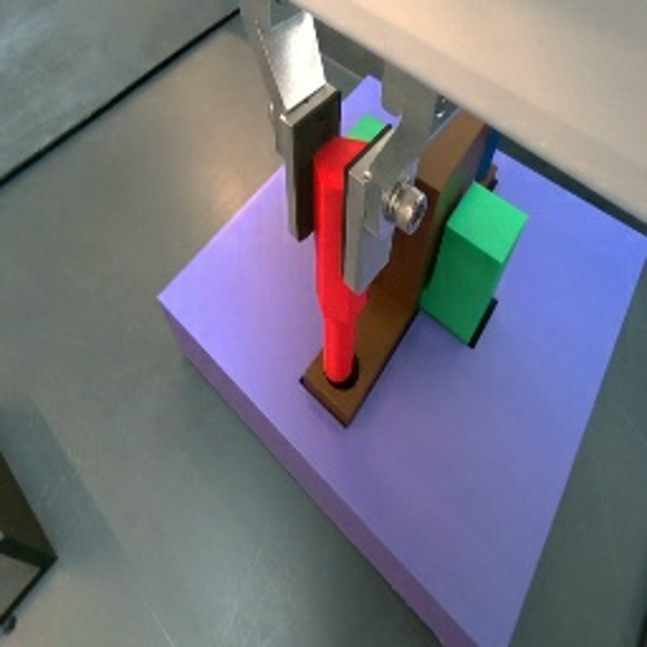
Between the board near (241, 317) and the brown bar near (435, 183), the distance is 12.6 centimeters.
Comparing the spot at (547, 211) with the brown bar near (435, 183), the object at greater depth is the spot at (547, 211).
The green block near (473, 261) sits 19.3 centimeters from the camera.
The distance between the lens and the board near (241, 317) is 23.8 centimeters.
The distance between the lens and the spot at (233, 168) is 37.1 centimeters.
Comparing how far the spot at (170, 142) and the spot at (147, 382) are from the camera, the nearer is the spot at (147, 382).
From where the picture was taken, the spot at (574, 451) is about 20.1 centimeters away.
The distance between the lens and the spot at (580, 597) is 22.2 centimeters.
